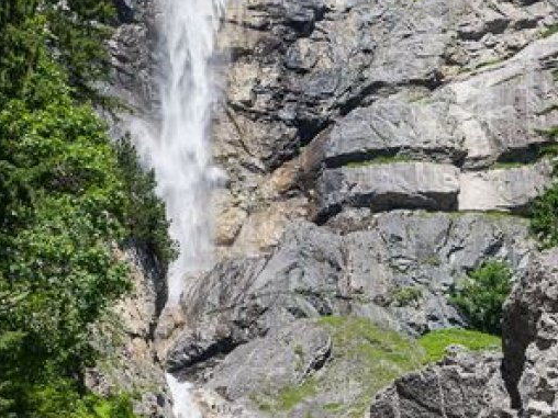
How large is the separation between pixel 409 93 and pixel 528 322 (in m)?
59.7

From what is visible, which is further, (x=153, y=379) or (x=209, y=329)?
(x=209, y=329)

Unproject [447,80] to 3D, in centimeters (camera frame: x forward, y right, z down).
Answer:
(6932, 1050, -801)

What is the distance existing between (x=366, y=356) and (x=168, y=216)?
60.0 ft

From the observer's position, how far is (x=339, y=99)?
229 feet

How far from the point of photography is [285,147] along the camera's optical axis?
228 feet

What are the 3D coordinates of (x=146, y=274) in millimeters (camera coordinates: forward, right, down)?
(55585, -6616, 3294)

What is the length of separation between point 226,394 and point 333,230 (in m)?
16.0

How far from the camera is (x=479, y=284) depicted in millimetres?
59184

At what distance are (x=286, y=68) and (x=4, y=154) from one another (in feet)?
174

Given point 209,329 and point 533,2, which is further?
point 533,2

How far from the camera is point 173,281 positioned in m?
63.3

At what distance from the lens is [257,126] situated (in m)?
69.2

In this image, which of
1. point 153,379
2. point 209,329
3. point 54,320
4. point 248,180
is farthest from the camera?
point 248,180

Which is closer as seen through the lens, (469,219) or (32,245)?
(32,245)

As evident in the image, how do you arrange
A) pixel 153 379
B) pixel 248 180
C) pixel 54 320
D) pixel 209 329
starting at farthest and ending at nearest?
1. pixel 248 180
2. pixel 209 329
3. pixel 153 379
4. pixel 54 320

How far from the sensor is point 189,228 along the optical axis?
216ft

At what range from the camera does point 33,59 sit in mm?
22314

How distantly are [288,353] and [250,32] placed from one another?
85.4 feet

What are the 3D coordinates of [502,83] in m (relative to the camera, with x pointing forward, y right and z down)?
(67.27, 13.51, -7.57)

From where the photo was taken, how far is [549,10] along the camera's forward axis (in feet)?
227

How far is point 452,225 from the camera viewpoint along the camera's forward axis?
63.8 meters

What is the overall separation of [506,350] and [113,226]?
49.7ft
